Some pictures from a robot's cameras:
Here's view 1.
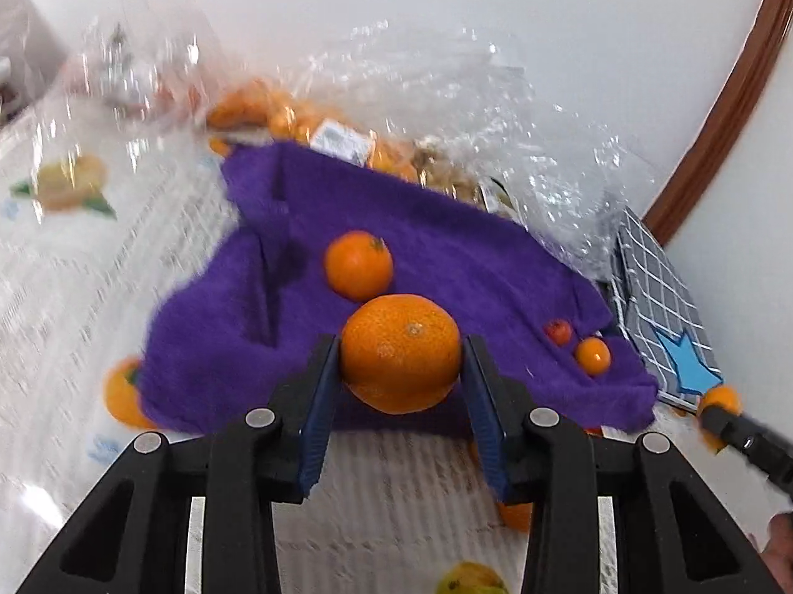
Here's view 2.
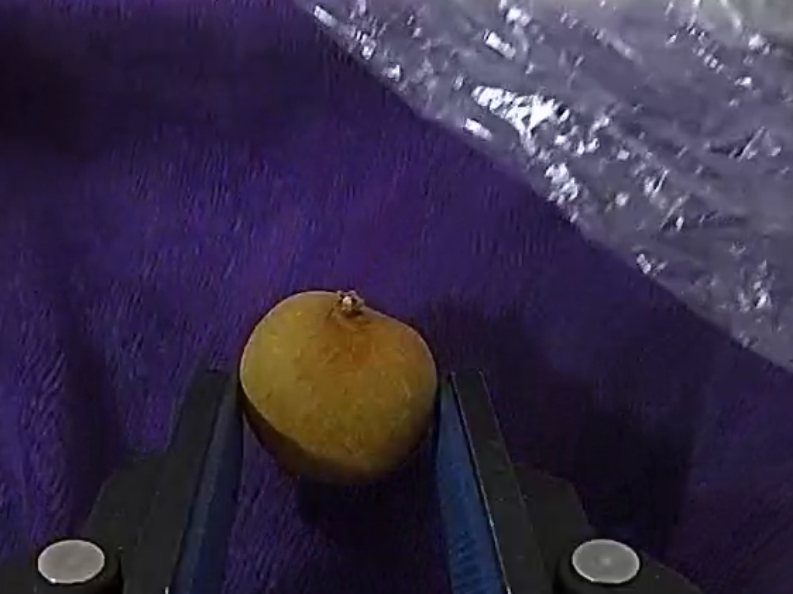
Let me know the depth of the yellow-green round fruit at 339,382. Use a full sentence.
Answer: The distance between the lens and the yellow-green round fruit at 339,382 is 11.1 cm.
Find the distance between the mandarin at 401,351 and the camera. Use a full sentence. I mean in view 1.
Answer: The depth of the mandarin at 401,351 is 10.6 cm.
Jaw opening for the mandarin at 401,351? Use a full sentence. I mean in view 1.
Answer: The breadth of the mandarin at 401,351 is about 3.6 cm.
